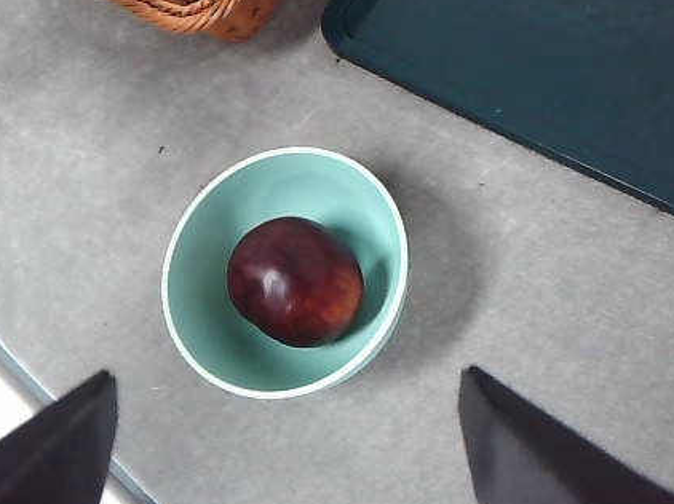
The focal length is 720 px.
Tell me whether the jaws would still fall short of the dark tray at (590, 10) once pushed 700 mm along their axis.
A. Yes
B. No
B
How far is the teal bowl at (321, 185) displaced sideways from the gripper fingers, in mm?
18 mm to the right
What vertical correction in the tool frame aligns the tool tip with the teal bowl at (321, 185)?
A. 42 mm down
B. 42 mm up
A
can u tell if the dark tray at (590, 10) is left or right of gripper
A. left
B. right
B
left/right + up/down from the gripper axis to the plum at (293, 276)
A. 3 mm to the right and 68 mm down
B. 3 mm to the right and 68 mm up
A
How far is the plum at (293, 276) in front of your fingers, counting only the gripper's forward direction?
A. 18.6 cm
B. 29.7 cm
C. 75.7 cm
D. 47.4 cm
A
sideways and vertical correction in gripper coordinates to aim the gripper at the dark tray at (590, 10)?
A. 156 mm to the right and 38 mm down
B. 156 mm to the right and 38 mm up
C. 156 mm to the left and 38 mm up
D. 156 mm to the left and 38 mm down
B
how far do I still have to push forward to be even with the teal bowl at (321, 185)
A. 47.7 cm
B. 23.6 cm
B
